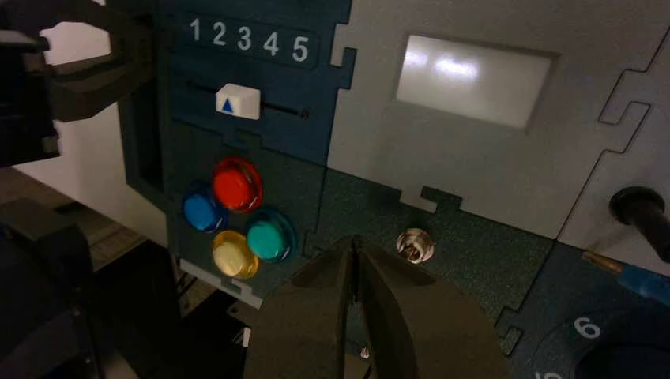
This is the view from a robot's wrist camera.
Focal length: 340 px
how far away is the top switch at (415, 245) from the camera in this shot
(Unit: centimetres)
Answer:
around 15 centimetres
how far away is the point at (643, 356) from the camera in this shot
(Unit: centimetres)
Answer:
around 12 centimetres
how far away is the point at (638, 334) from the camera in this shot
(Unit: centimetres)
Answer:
around 13 centimetres
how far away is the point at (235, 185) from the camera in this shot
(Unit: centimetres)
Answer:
around 18 centimetres
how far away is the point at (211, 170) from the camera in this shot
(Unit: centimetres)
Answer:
around 19 centimetres
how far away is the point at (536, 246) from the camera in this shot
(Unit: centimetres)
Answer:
around 13 centimetres
